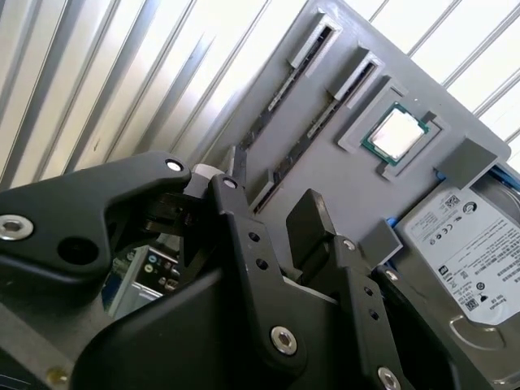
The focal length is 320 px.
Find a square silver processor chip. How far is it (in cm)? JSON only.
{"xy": [400, 130], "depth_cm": 23.7}
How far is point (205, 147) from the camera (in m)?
0.258
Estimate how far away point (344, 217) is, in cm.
28.7
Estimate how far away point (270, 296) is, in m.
0.070
